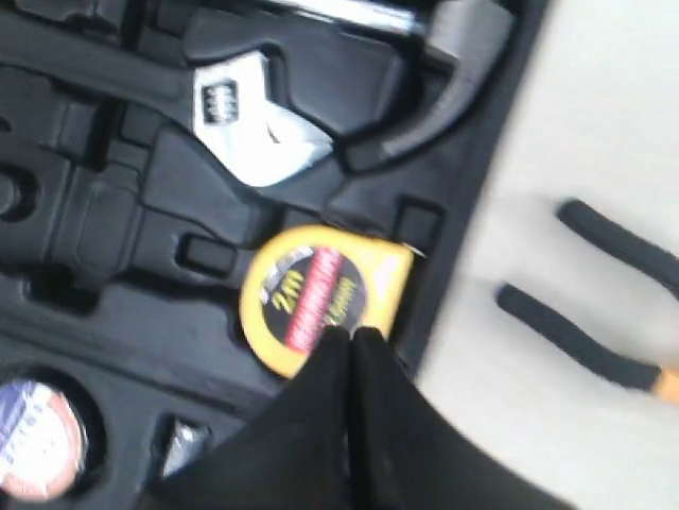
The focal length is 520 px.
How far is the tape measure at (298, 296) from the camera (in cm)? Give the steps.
Real size ≈ 5.7 cm
Edge pixels: (246, 279), (391, 326)
Size in the image = √((391 - 246)² + (326 - 279)²) = 152 px
Depth = focal length · real size / size in the image = 520 · 5.7 / 152 = 19.5 cm
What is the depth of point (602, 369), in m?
0.201
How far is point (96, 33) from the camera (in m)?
0.211
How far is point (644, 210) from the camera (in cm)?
20.9
